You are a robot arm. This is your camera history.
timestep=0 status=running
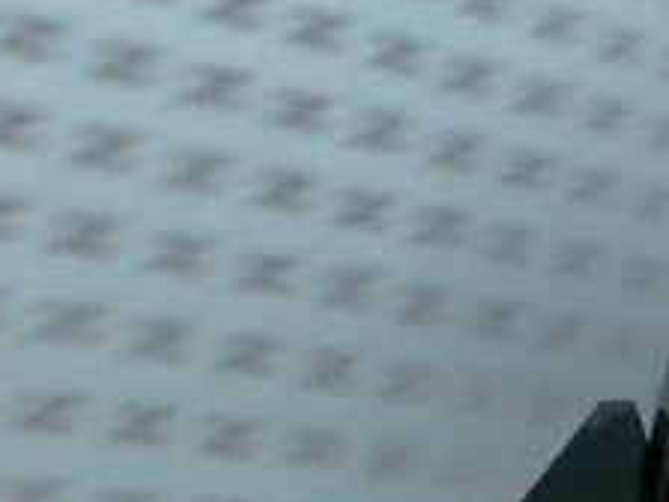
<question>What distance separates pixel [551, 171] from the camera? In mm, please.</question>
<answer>144 mm</answer>
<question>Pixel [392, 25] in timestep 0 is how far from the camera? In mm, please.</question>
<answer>139 mm</answer>
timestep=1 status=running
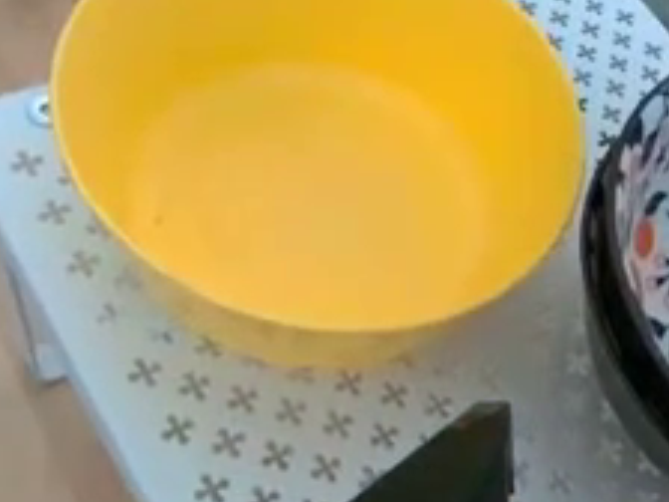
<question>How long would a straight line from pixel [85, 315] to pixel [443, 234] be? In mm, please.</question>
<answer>89 mm</answer>
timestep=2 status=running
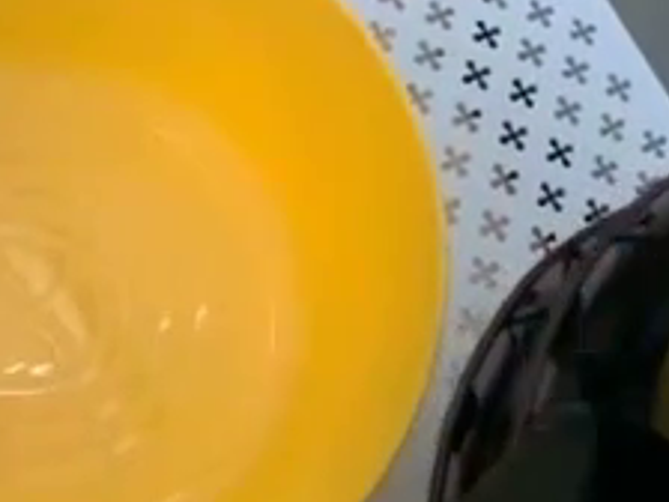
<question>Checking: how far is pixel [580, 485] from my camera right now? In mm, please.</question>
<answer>79 mm</answer>
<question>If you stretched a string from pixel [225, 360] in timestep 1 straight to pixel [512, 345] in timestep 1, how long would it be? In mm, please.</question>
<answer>71 mm</answer>
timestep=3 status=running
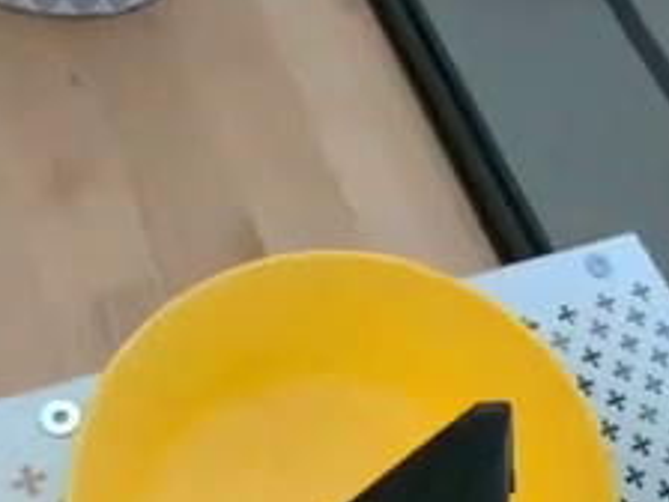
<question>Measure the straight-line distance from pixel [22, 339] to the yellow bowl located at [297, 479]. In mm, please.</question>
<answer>198 mm</answer>
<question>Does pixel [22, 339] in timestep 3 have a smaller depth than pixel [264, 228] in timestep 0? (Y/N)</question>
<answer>N</answer>
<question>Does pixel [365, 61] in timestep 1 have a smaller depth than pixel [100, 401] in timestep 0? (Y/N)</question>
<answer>N</answer>
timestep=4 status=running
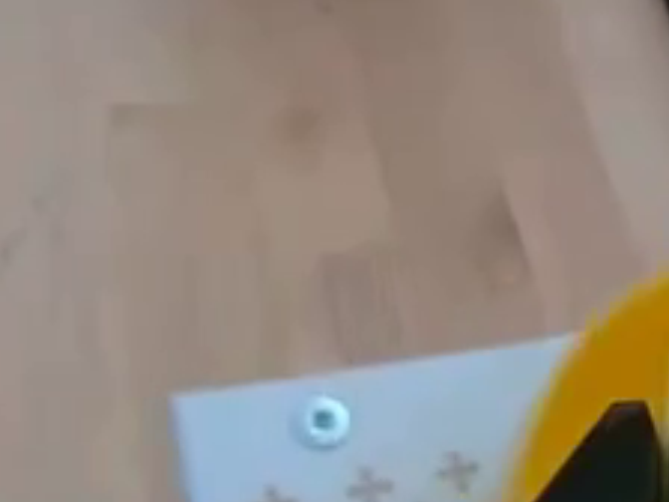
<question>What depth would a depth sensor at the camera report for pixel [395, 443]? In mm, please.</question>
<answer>169 mm</answer>
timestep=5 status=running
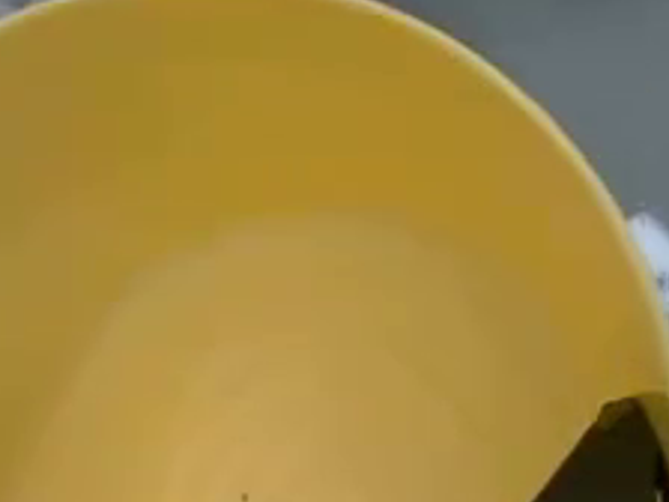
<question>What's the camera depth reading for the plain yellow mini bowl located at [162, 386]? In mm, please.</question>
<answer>159 mm</answer>
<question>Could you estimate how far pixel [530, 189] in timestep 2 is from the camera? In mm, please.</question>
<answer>204 mm</answer>
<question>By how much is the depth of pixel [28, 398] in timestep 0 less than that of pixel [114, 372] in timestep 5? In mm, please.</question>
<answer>31 mm</answer>
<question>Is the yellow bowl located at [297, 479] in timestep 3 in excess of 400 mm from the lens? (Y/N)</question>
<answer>N</answer>
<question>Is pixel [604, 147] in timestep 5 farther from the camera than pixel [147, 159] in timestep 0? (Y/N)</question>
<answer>Y</answer>
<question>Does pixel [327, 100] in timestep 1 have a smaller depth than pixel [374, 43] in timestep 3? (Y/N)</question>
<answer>Y</answer>
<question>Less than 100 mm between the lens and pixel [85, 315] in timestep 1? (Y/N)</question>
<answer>N</answer>
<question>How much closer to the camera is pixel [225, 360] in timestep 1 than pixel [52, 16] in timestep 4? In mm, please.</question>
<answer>149 mm</answer>
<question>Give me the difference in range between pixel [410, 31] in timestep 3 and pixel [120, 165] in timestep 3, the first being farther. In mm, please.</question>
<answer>75 mm</answer>
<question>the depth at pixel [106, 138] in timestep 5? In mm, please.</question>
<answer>148 mm</answer>
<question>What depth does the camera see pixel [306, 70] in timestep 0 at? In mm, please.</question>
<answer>136 mm</answer>
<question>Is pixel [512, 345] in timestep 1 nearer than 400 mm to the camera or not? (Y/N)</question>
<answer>Y</answer>
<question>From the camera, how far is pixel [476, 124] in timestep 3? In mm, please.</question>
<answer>514 mm</answer>
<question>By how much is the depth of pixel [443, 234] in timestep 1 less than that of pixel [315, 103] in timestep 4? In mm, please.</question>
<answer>126 mm</answer>
